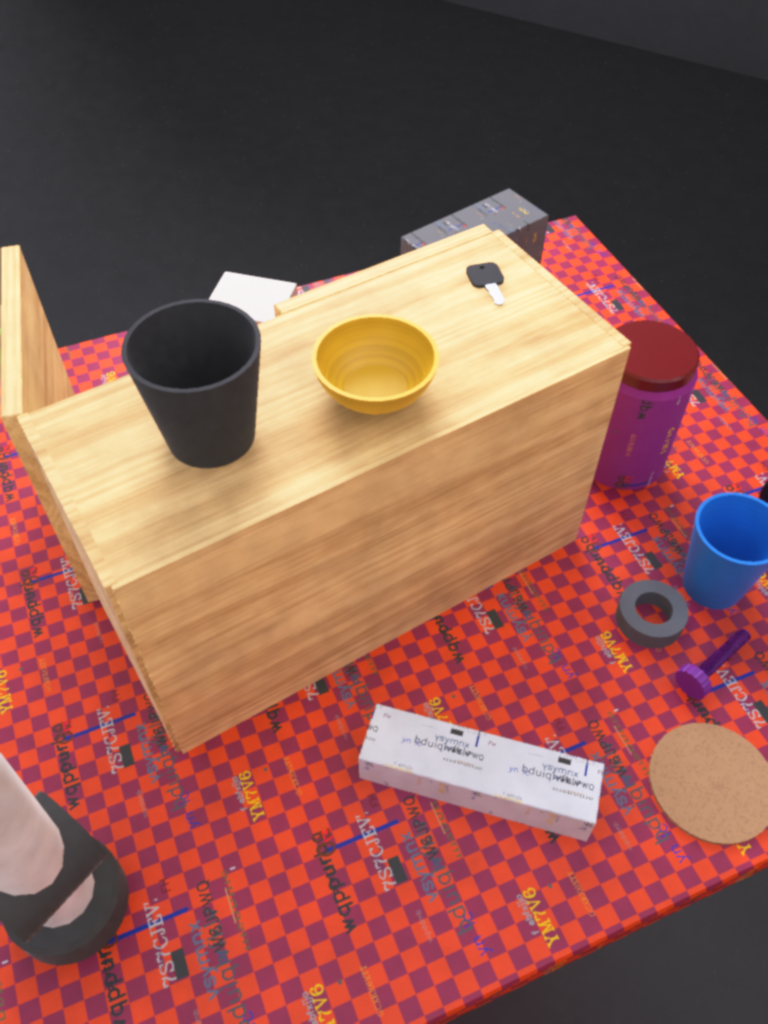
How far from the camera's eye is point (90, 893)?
0.607 m

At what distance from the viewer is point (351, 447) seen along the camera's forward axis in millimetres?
594

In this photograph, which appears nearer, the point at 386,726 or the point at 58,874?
the point at 58,874

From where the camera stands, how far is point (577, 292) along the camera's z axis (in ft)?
3.479

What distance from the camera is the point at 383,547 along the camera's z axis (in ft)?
2.162

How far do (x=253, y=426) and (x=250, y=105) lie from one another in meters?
2.895

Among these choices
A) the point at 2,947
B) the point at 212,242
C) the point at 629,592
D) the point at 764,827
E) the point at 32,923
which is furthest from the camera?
the point at 212,242

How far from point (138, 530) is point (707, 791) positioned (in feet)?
1.523

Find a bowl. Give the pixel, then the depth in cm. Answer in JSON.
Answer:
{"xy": [375, 362], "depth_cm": 63.7}

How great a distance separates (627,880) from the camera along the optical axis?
652mm

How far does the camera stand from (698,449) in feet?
2.981

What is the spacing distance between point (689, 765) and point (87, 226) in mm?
2502

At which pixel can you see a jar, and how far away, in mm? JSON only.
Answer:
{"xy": [648, 404], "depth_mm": 778}

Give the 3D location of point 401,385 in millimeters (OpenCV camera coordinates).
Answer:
(12, -87, 624)

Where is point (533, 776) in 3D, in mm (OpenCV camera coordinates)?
(109, 193, 659)

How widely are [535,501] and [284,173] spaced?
94.84 inches

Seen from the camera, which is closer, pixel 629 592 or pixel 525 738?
pixel 525 738

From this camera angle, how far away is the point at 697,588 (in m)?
0.781

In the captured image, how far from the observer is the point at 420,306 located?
0.682m
